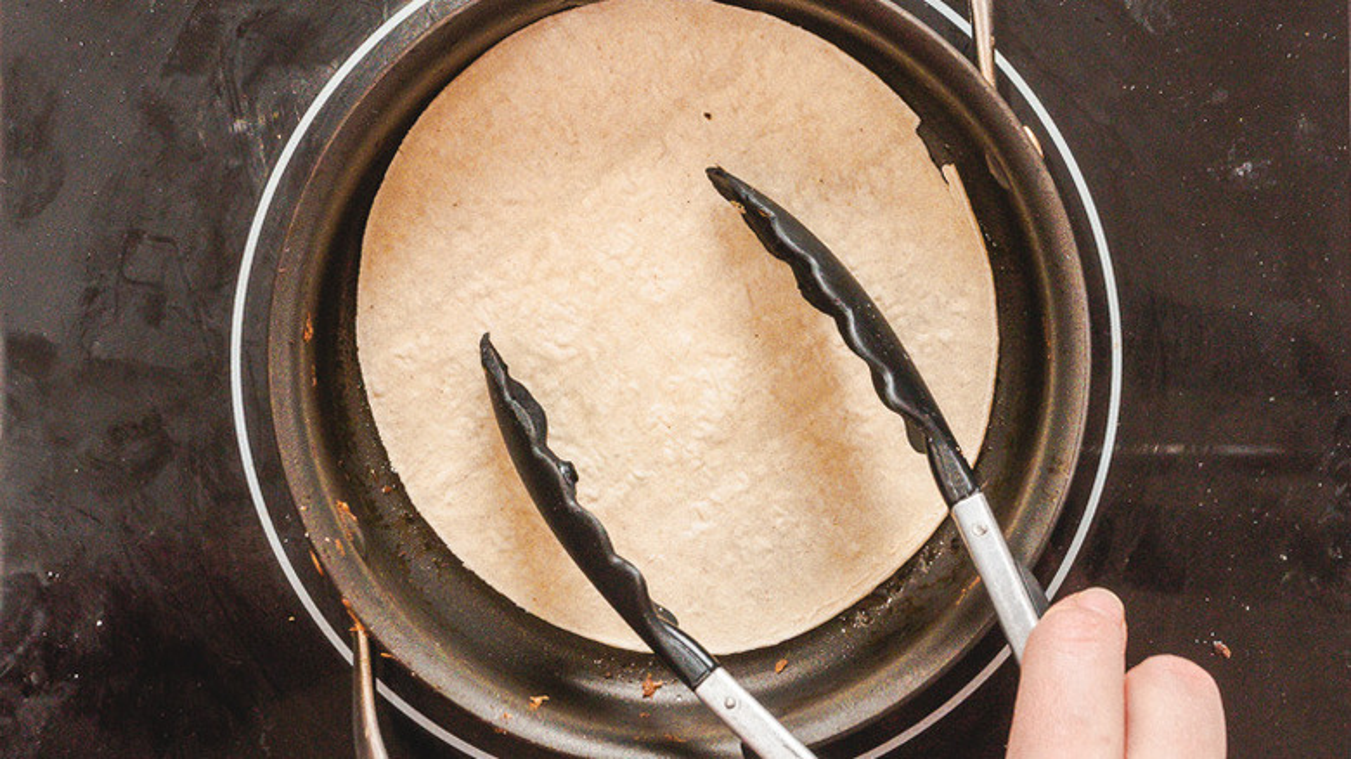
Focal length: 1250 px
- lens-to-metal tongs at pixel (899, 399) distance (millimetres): 312
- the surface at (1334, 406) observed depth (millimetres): 354
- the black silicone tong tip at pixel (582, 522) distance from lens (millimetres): 313
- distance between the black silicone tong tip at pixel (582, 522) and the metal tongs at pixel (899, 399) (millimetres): 85
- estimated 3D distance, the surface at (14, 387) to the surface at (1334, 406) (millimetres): 368
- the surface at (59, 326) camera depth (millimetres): 343
